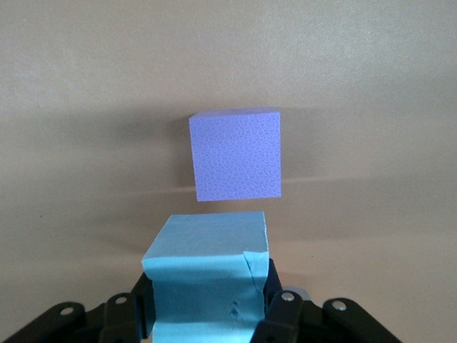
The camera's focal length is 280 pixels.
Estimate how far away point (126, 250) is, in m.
0.28
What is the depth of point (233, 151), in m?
0.18
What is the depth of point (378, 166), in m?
0.25
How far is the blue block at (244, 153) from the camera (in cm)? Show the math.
Physical size ~ 5.9 cm
Opposite edges: (193, 156), (279, 151)
Apparent size = sqrt((279 - 193)**2 + (156 - 151)**2) = 86 px
Depth = focal length * physical size / apparent size = 280 * 5.9 / 86 = 19.2 cm
